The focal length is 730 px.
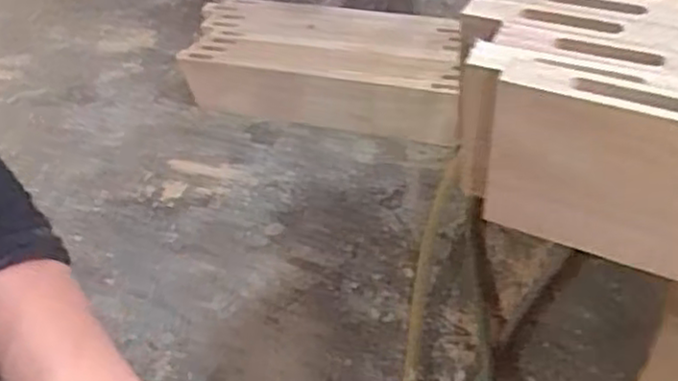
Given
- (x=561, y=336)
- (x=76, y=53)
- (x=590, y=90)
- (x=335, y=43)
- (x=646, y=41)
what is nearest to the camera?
(x=590, y=90)

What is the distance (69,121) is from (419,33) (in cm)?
48.2

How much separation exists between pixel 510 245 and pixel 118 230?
0.419m

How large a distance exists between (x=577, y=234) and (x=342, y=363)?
38.0cm

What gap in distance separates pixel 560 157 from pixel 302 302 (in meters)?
0.447

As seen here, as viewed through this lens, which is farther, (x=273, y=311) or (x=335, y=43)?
(x=335, y=43)

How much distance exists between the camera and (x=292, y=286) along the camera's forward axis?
2.398 feet

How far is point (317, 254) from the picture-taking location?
0.759 m

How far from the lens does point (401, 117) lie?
86.5 centimetres

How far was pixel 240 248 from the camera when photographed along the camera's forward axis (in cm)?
76.9

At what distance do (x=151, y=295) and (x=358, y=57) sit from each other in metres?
0.379

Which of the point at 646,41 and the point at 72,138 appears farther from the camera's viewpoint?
the point at 72,138

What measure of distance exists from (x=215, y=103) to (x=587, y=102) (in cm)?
71.5

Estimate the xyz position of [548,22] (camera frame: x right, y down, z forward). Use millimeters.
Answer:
(96, -77, 336)

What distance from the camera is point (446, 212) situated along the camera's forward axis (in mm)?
788

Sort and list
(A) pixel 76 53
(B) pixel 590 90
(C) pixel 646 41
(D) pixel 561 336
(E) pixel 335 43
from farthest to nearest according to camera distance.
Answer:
(A) pixel 76 53
(E) pixel 335 43
(D) pixel 561 336
(C) pixel 646 41
(B) pixel 590 90

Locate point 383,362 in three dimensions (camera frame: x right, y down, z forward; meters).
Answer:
(0.039, 0.153, 0.661)

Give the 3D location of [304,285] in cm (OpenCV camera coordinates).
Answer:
(-3.5, 9.4, 73.0)

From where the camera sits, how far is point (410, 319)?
2.276 ft

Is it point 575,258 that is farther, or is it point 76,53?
point 76,53

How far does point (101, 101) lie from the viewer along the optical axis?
988 mm

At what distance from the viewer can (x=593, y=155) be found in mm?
295

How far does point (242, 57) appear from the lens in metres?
0.901
